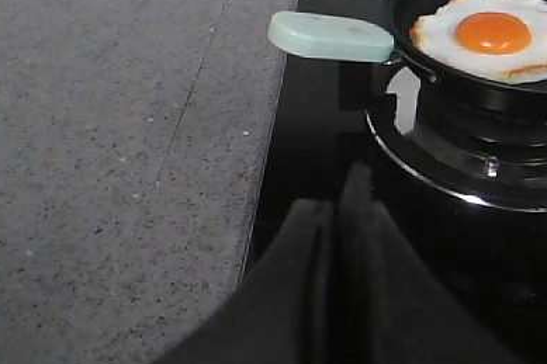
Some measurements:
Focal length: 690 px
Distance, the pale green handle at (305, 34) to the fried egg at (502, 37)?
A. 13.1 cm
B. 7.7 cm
A
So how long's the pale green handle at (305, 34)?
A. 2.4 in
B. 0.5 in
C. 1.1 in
A
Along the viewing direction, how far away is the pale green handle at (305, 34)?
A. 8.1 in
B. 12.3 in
B
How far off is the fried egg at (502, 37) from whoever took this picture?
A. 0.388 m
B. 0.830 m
A
